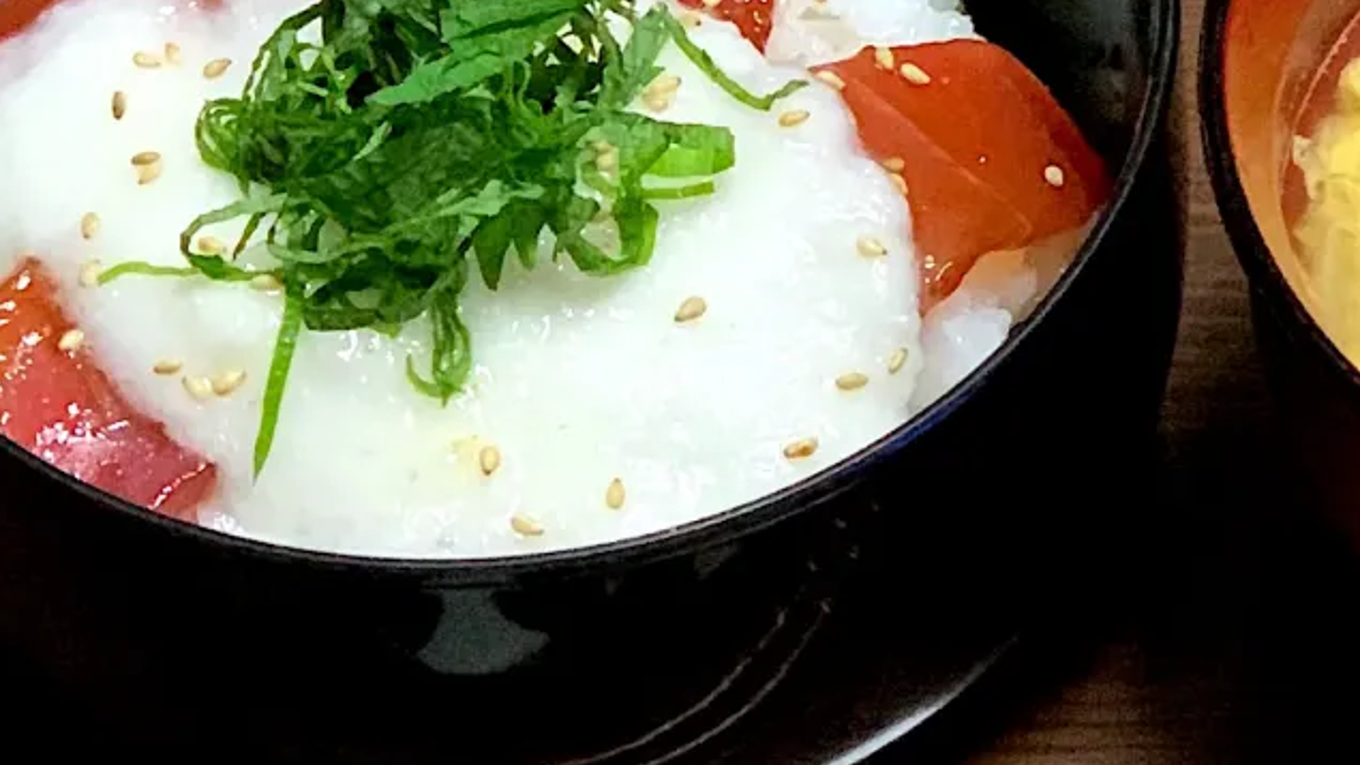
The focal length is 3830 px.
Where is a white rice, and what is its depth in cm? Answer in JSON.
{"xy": [521, 339], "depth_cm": 32.8}
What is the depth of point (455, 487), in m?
0.321
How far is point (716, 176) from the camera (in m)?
0.337
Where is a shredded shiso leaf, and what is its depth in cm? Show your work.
Pixel: (446, 144)
Edge pixels: (106, 273), (793, 86)
Span in the image = √((793 - 106)² + (273 - 86)²) = 712 px
Actual span ≈ 6.2 cm
Distance from the camera = focal length × actual span / span in the image = 3830 × 6.2 / 712 = 33.4 cm
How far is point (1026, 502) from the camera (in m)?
0.319
